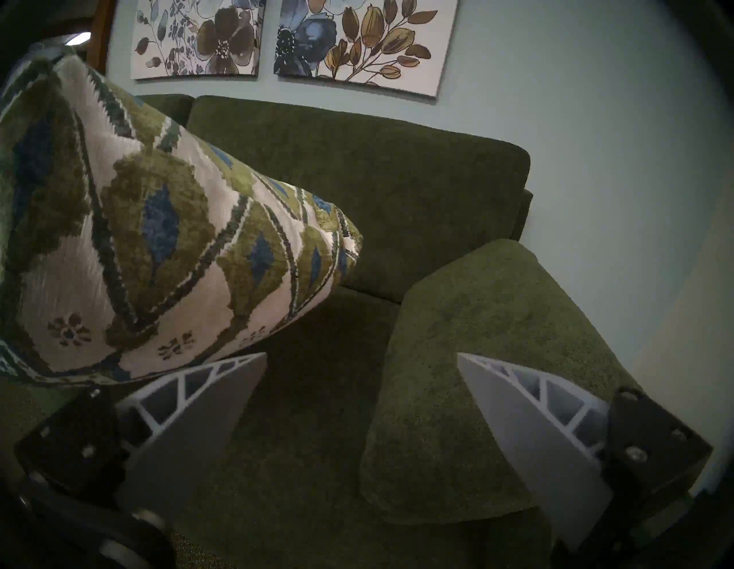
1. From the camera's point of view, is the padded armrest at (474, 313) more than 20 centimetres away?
yes
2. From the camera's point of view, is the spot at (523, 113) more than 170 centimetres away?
no
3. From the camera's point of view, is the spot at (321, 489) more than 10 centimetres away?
yes
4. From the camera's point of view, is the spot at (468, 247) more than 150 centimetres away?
no
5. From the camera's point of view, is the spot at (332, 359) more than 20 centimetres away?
yes
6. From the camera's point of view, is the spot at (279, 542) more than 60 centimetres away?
no
